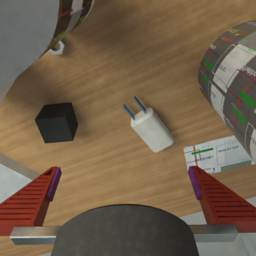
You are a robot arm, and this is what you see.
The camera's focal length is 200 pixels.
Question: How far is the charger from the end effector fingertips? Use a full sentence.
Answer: From the end effector fingertips to the charger it is 2.3 inches.

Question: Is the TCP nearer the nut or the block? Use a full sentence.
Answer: The jaws are nearer to one of the nut and the block, namely the block.

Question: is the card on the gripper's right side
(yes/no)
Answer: yes

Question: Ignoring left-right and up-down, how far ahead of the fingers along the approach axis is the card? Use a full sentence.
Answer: The forward offset of the card from the gripper's fingertips along the gripper's pointing direction is 2.8 inches.

